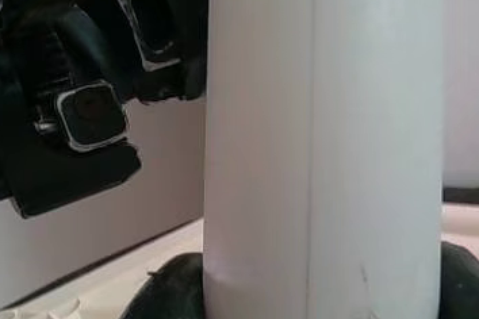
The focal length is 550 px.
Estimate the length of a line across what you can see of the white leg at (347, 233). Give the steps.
Real span ≈ 3.2 cm
Opposite edges: (206, 231), (439, 235)
Span in the image = √((439 - 206)² + (235 - 231)²) = 233 px
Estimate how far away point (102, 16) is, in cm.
10.0
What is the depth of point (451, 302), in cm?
7.3
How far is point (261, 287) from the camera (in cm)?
7.1
